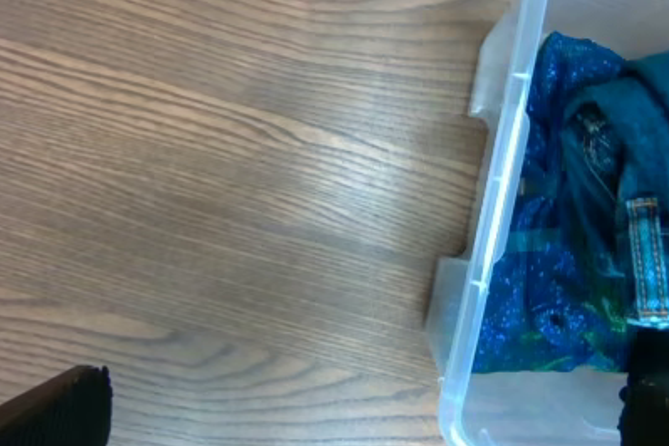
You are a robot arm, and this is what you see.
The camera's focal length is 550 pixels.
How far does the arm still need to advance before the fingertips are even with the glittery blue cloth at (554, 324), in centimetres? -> 19.4 centimetres
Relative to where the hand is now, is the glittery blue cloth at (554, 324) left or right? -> right
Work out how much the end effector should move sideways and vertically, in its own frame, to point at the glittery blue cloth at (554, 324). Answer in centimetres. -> right by 11.1 centimetres, then down by 13.8 centimetres
